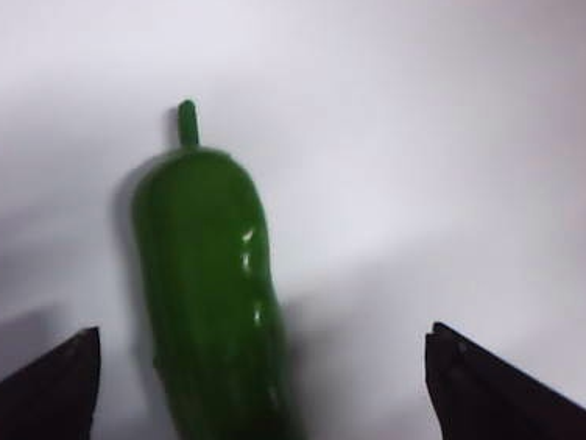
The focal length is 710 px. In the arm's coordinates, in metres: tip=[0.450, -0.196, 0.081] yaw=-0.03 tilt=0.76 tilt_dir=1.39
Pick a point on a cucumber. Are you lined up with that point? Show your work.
Cucumber: pixel (217, 333)
Spot straight below the gripper: (245, 378)
Offset right in the picture ≈ -0.007 m
Offset up in the picture ≈ 0.010 m
Picture right, in the arm's axes = (cos(yaw), sin(yaw)) = (cos(-0.03), sin(-0.03)) = (1.000, -0.030)
Picture up, in the arm's axes = (-sin(yaw), cos(yaw)) = (0.030, 1.000)
Move = offset right × picture right + offset up × picture up = -0.007 × (1.000, -0.030) + 0.010 × (0.030, 1.000) = (-0.007, 0.010) m
New position = tip + move = (0.450, -0.196) + (-0.007, 0.010) = (0.443, -0.186) m
Distance to move = √((-0.007)² + 0.010²) = 0.012 m
Lined up (within 0.02 m)? 0.012 < 0.02, so yes
